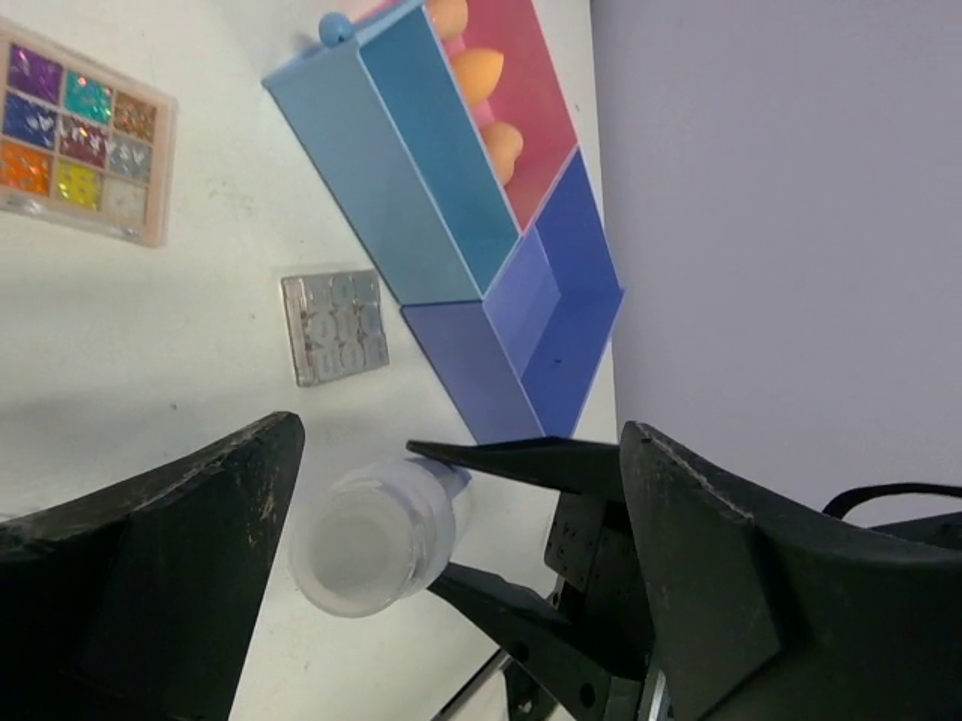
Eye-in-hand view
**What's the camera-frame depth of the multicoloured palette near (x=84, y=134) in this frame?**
Around 247 millimeters.

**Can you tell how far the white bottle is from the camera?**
Estimated at 166 millimeters.

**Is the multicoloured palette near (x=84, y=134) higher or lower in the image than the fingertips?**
The multicoloured palette near (x=84, y=134) is higher in the image.

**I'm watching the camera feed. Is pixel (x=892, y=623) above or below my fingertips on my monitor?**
In the 2D image, pixel (x=892, y=623) is below the fingertips.

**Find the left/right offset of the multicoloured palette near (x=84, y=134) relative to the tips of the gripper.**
That's 163 millimeters left.

